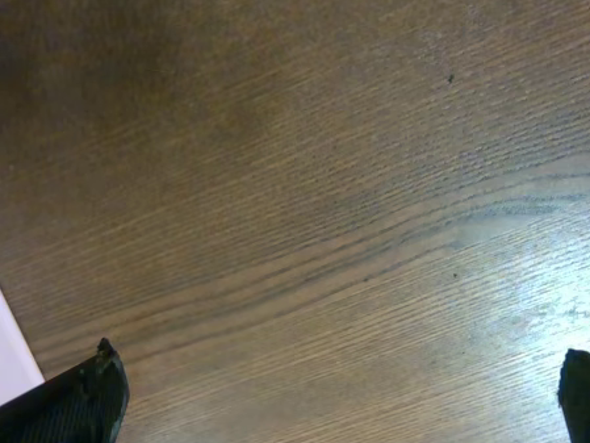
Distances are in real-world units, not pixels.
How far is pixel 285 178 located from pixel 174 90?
61 mm

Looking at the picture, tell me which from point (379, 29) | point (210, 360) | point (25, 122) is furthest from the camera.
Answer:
point (210, 360)

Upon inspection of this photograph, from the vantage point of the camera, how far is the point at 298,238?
0.200 meters

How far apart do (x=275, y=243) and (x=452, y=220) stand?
8.3 cm

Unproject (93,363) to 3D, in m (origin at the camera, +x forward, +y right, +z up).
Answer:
(0.088, -0.040, -0.028)

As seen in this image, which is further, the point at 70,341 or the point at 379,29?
the point at 70,341

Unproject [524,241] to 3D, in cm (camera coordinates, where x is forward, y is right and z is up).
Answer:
(19.2, 10.9, -0.9)

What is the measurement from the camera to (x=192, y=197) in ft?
0.651

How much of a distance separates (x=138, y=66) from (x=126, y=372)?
0.488 ft

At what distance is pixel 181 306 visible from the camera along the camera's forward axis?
21.3 centimetres

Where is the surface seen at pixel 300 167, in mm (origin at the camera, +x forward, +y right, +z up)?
(191, 3, 24)

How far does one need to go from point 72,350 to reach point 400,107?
7.78 inches

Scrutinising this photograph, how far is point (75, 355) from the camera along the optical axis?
0.223 metres

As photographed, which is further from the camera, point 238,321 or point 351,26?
point 238,321

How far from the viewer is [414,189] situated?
0.623ft

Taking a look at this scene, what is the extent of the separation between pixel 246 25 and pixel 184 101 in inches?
1.63

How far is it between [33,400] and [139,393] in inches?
6.60

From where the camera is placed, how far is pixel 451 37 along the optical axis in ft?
0.568

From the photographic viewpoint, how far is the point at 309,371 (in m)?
0.217

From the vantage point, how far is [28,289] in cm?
21.6

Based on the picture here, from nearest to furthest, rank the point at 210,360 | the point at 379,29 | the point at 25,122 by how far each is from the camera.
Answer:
the point at 379,29
the point at 25,122
the point at 210,360

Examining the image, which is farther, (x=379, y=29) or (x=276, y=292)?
(x=276, y=292)

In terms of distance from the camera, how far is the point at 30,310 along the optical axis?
0.219m
